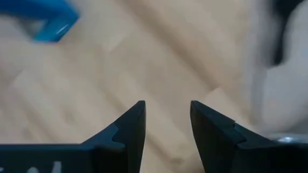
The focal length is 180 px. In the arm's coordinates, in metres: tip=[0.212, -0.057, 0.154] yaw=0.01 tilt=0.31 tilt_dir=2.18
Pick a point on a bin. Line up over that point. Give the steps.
Bin: at (289, 71)
Going straight down, the gripper lands at: (179, 77)
Offset right in the image ≈ 0.155 m
Offset up in the image ≈ 0.012 m
Image right, in the arm's axes = (cos(yaw), sin(yaw)) = (cos(0.01), sin(0.01)) = (1.000, 0.010)
Image up, in the arm's axes = (-sin(yaw), cos(yaw)) = (-0.010, 1.000)
Move = offset right * image right + offset up * image up = 0.155 * (1.000, 0.010) + 0.012 * (-0.010, 1.000) = (0.155, 0.014) m
Goal = tip + move = (0.212, -0.057) + (0.155, 0.014) = (0.367, -0.043) m
Length of the move = sqrt(0.155^2 + 0.014^2) = 0.156 m
Lined up before the move (within 0.02 m)? 0.156 >= 0.02, so no
